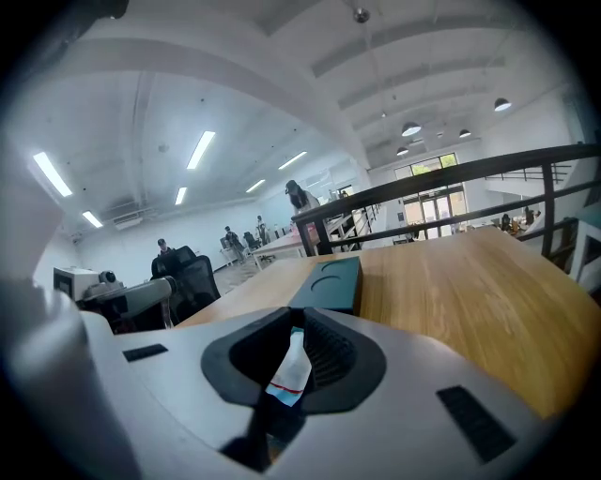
I need to know which of the spot at column 408, row 258 and the spot at column 384, row 321 is farther from the camera.
(a) the spot at column 384, row 321
(b) the spot at column 408, row 258

b

Give the depth of the spot at column 217, row 217 relative to the camera.
(a) 204.9 cm
(b) 412.6 cm
(c) 290.8 cm
(d) 585.6 cm

d

Find the distance between the spot at column 371, row 194 and the camera.
(a) 15.1 cm
(b) 31.1 cm
(c) 64.1 cm
(d) 7.3 cm

c

In three-dimensional space, how far apart are the spot at column 257, row 171 and the spot at column 408, row 258?
(a) 138.8 cm
(b) 301.2 cm
(c) 653.4 cm
(d) 64.0 cm

c

From where the camera stands, is the spot at column 257, row 171 or the spot at column 315, row 260 closer?
(a) the spot at column 257, row 171
(b) the spot at column 315, row 260

b

